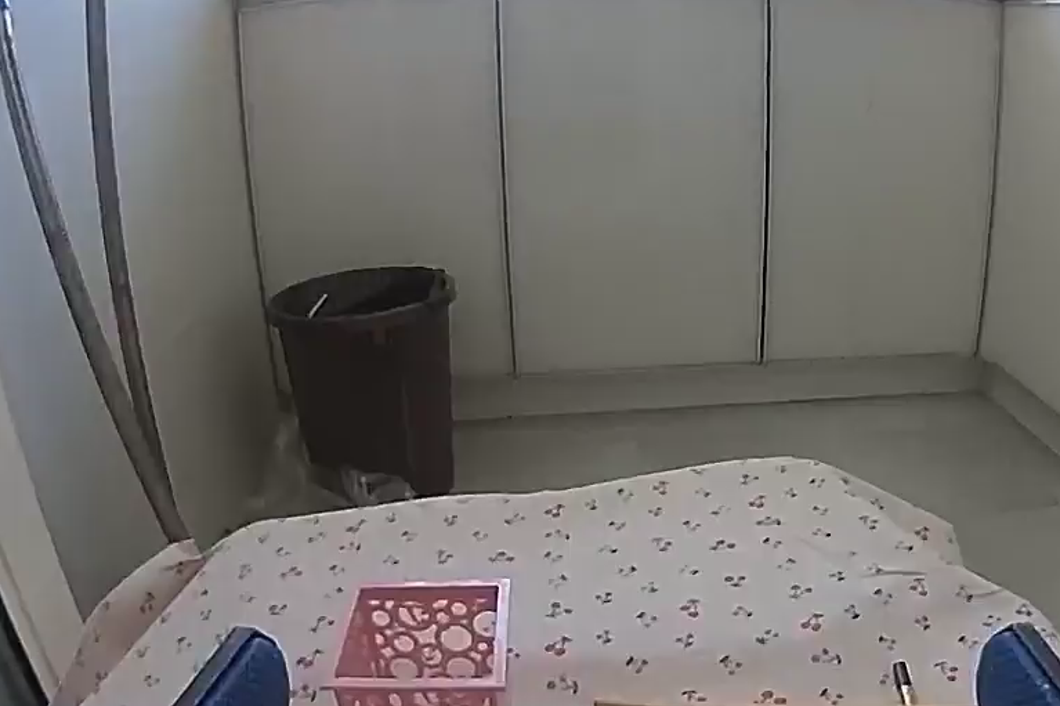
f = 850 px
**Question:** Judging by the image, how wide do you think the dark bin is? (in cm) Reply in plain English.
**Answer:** Roughly 21.7 cm.

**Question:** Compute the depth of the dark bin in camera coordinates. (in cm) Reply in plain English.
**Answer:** Close to 101.8 cm.

